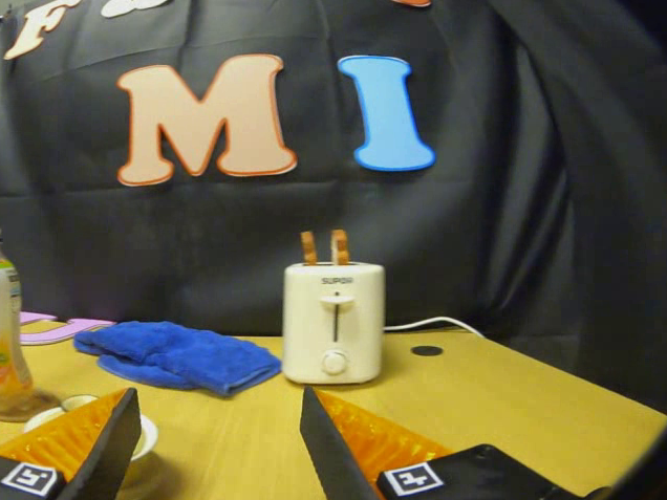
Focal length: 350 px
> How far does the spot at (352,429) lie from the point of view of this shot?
Roughly 11.0 cm
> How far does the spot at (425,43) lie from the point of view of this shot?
Roughly 70.9 cm
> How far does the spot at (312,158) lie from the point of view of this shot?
Roughly 69.1 cm
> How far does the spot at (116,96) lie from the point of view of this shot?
Roughly 62.0 cm
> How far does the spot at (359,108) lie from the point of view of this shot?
Roughly 69.6 cm
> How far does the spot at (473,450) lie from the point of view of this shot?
Roughly 8.0 cm
